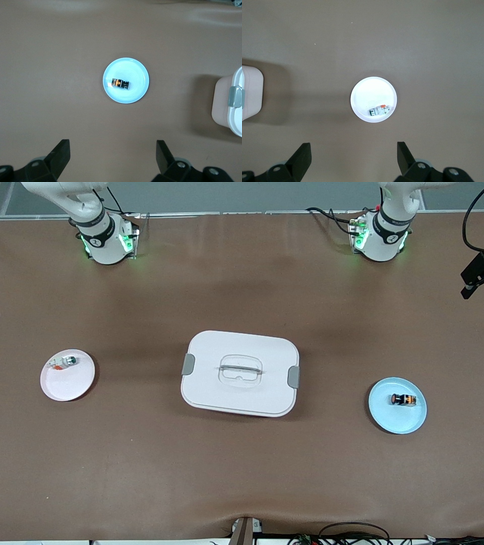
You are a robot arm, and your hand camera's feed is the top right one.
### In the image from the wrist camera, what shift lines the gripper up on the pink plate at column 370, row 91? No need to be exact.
4 cm to the right, 1 cm up.

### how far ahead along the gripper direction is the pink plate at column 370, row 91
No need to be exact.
43 cm.

